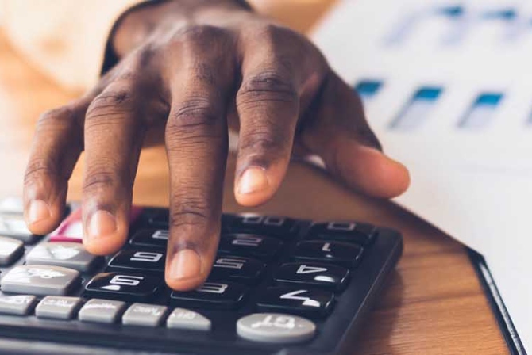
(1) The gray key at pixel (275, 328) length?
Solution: approximately 1.9 cm
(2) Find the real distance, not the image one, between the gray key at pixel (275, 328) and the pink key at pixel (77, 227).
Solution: approximately 8.6 cm
